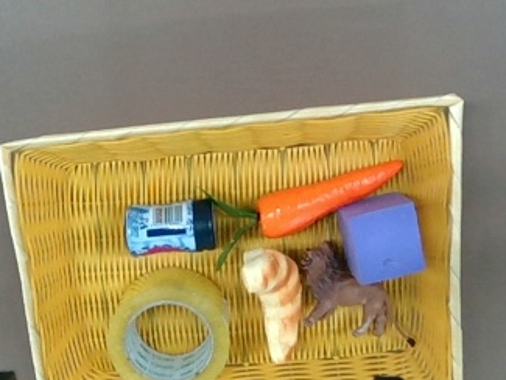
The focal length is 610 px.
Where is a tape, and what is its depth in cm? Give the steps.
Position in the image: (162, 374)
Opposite edges: (109, 332), (228, 332)
Apparent span = 228 - 109 = 119 px
Real span ≈ 10.7 cm
Depth = focal length * real span / apparent span = 610 * 10.7 / 119 = 54.8 cm
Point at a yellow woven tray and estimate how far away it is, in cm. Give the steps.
Position in the image: (72, 184)
Opposite edges: (24, 297), (458, 255)
Apparent span = sqrt((458 - 24)^2 + (297 - 255)^2) = 436 px
Real span ≈ 38.0 cm
Depth = focal length * real span / apparent span = 610 * 38.0 / 436 = 53.2 cm
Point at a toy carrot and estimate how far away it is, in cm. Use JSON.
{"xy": [287, 211], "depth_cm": 53.6}
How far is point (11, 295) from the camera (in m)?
0.591
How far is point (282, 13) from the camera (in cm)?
54.2
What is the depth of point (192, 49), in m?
0.549
